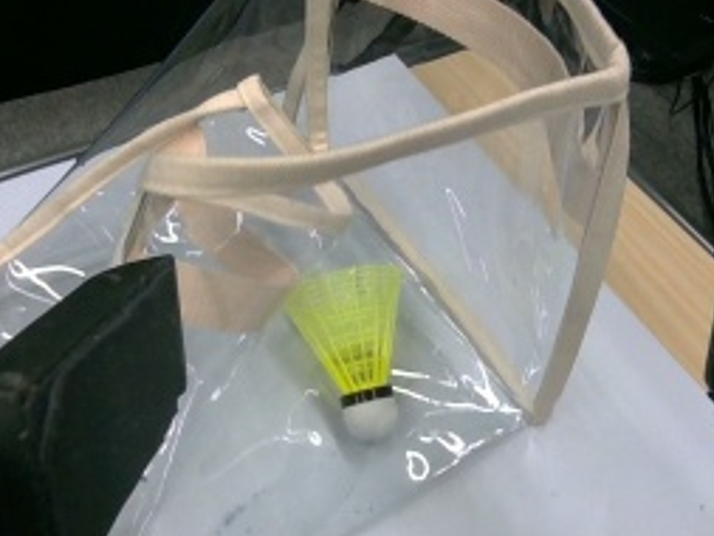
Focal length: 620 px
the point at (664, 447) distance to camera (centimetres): 31
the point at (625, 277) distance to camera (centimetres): 39
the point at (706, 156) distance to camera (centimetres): 135
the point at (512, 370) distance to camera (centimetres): 33
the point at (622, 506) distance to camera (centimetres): 30
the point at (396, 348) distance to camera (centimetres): 34
